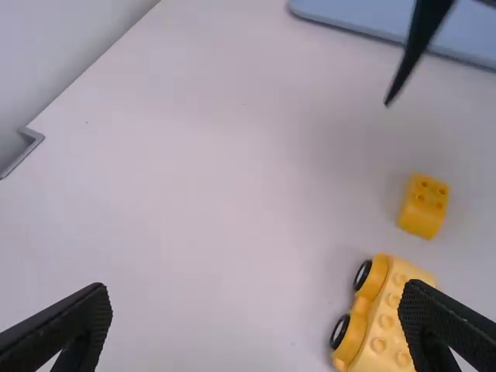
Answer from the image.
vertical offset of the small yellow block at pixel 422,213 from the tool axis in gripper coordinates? Move the gripper 0.061 m down.
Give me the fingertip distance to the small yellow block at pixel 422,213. Around 0.221 m, I'd say.
